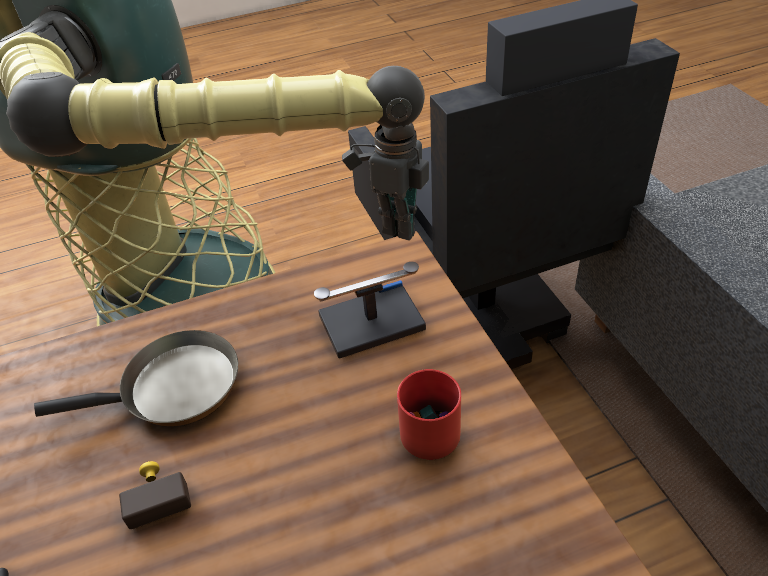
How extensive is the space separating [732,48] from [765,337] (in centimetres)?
262.2

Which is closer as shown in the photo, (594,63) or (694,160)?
(594,63)

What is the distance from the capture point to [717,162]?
2759 millimetres

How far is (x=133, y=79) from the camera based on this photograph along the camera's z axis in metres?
1.50

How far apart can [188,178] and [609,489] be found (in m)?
2.06

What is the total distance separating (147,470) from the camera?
3.260ft

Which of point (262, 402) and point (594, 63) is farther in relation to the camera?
point (594, 63)

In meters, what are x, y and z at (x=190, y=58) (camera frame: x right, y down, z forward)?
(-1.042, -1.236, 3.751)

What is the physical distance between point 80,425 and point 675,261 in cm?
126.7

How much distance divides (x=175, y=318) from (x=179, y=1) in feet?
10.73

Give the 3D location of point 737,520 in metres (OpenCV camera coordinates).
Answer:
(0.864, 0.568, 1.703)

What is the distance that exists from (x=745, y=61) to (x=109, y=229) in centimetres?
302.5

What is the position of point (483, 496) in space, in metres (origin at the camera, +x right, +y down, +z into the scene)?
(0.138, 0.289, 0.966)

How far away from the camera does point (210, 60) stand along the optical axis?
3719mm

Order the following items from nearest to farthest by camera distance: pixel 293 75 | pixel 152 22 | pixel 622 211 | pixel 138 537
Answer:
pixel 138 537, pixel 152 22, pixel 622 211, pixel 293 75

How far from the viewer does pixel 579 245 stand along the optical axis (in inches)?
66.52

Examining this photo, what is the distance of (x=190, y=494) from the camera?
99.7 centimetres

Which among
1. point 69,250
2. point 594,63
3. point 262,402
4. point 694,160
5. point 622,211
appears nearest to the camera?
point 262,402

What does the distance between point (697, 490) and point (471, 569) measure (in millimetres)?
1117

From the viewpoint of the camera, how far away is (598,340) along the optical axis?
2140 mm

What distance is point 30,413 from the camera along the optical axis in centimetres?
112.0

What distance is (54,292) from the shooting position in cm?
247.3

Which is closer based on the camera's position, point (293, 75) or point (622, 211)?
point (622, 211)
